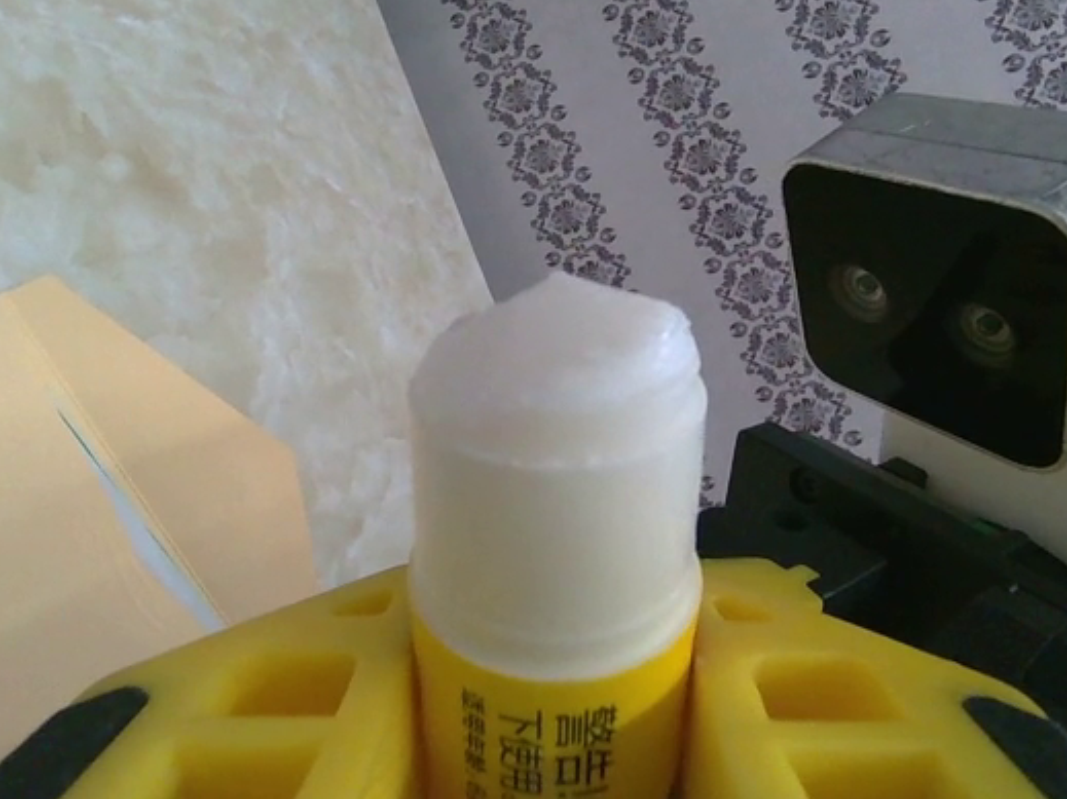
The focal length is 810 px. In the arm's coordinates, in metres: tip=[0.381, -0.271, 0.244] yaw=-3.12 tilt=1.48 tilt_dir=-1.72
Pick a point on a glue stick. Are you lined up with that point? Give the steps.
Glue stick: at (556, 401)
Spot straight below the gripper: left of the picture
Error right in the picture ~ -0.041 m (measured in the arm's xy plane; from this camera angle, the point appears right of the landing spot)
Error up in the picture ~ -0.015 m
Picture right, in the arm's axes = (cos(yaw), sin(yaw)) = (cos(-3.12), sin(-3.12)) = (-1.000, -0.022)
Picture up, in the arm's axes = (-sin(yaw), cos(yaw)) = (0.022, -1.000)
Move = error right * picture right + error up * picture up = -0.041 * (-1.000, -0.022) + (-0.015) * (0.022, -1.000) = (0.041, 0.016) m
New position = tip + move = (0.381, -0.271) + (0.041, 0.016) = (0.422, -0.255) m
Length of the move = sqrt(0.041**2 + 0.016**2) = 0.044 m
Lined up (within 0.02 m)? 0.044 >= 0.02, so no
